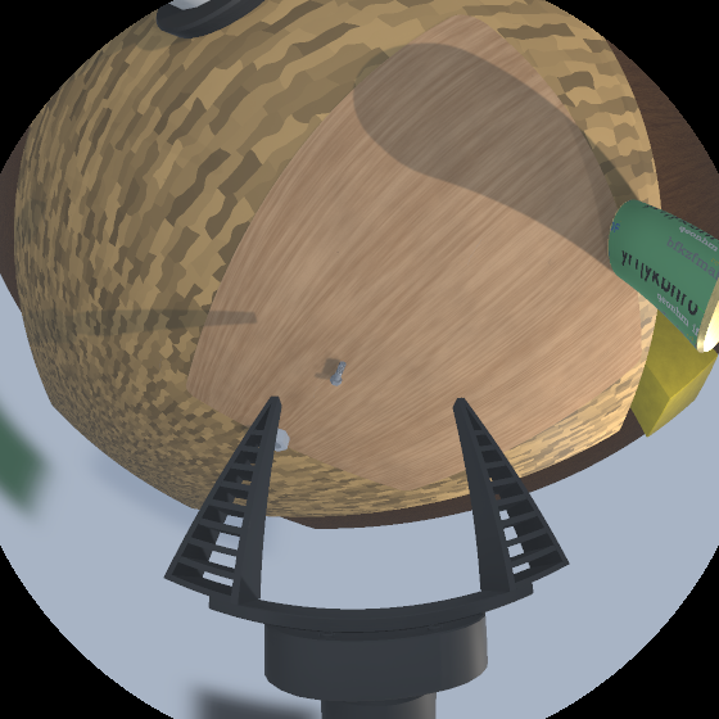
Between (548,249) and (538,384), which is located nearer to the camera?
(548,249)

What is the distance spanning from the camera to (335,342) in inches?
8.01

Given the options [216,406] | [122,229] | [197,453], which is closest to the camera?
[122,229]

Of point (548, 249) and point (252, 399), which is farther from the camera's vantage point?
point (252, 399)

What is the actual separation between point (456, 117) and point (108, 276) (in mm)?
332

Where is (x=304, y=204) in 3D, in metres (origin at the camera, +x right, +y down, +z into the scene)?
(-0.034, -0.096, 0.133)

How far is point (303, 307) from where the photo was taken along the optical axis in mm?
183

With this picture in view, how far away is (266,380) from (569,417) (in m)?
0.395

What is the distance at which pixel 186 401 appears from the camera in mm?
284

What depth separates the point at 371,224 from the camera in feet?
0.460

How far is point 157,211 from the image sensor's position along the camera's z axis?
0.415 ft

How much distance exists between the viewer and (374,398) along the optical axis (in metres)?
0.247

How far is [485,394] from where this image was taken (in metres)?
0.235

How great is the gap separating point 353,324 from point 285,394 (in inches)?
4.51

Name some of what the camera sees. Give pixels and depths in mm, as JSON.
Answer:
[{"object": "bolt", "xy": [337, 374], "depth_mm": 217}]

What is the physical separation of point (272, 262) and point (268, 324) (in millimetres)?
54

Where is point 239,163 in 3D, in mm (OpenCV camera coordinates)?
(-76, -124, 112)

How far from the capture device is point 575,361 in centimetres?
19.7
